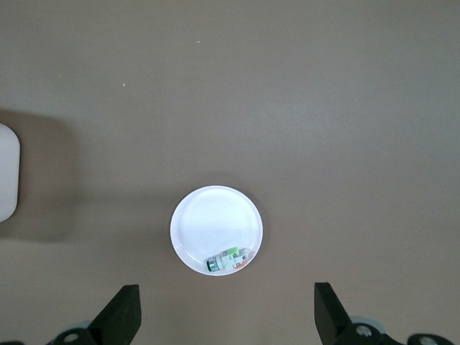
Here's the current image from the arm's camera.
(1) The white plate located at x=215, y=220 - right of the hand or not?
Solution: no
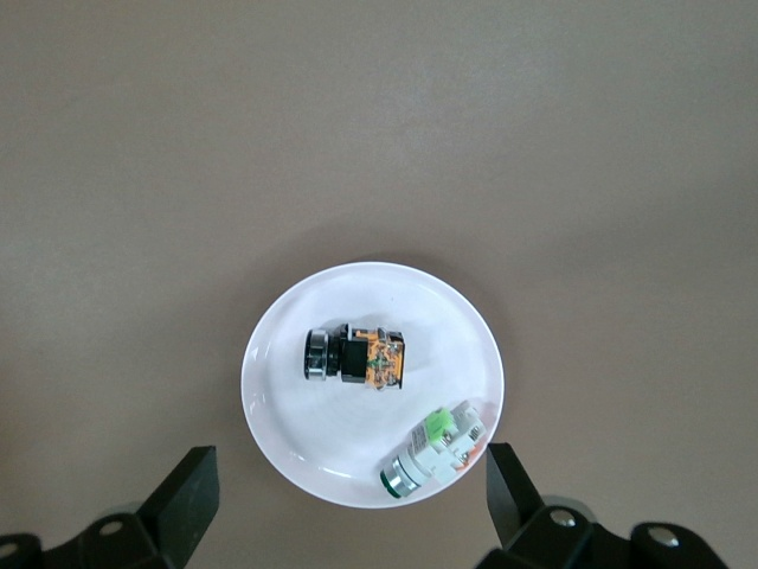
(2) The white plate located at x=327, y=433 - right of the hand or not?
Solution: no
